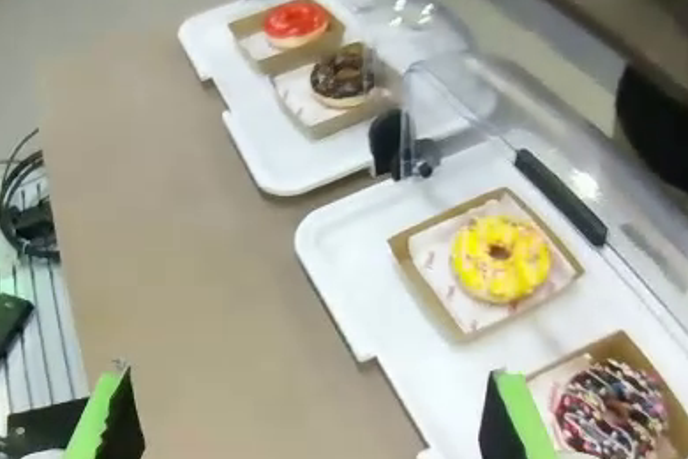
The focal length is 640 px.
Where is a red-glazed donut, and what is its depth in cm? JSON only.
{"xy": [297, 23], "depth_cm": 89.9}
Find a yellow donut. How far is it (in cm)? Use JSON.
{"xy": [500, 255], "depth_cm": 58.1}
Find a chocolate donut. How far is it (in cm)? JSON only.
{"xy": [343, 82], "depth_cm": 79.0}
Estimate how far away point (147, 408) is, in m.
0.562
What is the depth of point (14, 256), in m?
0.925
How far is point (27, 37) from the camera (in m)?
3.112
